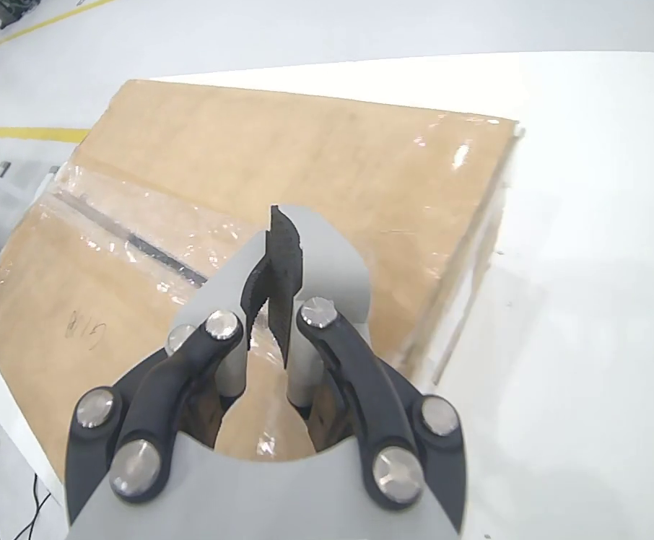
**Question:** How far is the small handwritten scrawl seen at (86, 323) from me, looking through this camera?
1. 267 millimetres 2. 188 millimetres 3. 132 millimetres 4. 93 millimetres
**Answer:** 2

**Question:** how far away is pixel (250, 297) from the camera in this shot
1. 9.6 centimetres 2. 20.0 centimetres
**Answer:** 1

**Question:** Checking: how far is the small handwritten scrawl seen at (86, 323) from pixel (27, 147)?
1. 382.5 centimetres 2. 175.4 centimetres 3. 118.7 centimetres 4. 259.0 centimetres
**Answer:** 4

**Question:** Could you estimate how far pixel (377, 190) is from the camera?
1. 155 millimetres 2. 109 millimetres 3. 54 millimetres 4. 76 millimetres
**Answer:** 1

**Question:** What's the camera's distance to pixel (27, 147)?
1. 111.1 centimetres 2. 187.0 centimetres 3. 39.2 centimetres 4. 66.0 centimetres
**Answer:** 2

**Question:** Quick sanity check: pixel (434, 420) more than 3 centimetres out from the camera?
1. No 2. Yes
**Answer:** 2

